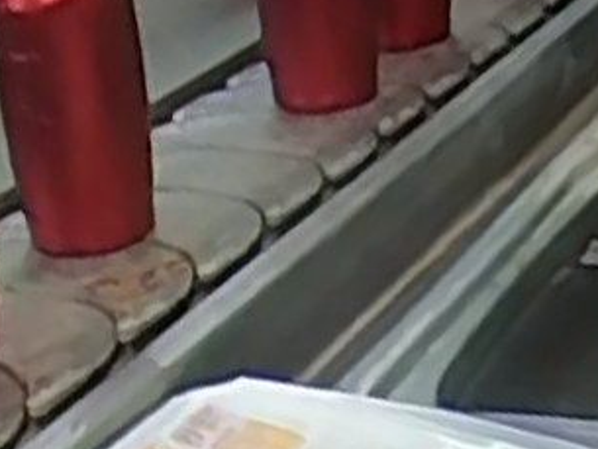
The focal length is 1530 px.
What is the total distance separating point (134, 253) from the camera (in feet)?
2.948

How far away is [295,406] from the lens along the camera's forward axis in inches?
27.78

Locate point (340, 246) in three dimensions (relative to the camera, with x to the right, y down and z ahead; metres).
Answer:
(0.023, 0.012, 0.861)

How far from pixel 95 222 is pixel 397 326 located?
0.669 ft

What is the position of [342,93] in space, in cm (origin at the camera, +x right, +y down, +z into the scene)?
(3.2, -9.7, 113.5)

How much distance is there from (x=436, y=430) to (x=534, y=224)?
0.307 metres

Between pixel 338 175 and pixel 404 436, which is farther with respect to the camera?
pixel 338 175

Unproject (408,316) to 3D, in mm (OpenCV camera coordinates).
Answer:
(60, 51, 845)

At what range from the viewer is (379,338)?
83.4cm

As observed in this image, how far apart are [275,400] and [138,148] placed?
0.800 ft

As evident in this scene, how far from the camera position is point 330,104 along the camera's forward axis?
1.137 meters

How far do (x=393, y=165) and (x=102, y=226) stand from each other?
20.5 cm

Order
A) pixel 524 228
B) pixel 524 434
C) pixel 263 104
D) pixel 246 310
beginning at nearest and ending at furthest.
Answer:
pixel 524 434 → pixel 246 310 → pixel 524 228 → pixel 263 104

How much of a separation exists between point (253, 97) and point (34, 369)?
450 mm

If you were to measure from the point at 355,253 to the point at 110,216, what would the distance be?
15.0 cm

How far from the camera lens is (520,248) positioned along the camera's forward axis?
917 millimetres

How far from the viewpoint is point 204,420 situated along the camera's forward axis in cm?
71.5

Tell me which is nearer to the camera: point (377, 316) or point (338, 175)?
point (377, 316)

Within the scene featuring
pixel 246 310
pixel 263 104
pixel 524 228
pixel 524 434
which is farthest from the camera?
pixel 263 104

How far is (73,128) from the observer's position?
2.919 ft

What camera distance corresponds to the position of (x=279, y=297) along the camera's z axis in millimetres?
825

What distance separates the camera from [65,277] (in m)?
0.890

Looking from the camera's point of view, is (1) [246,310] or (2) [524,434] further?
(1) [246,310]
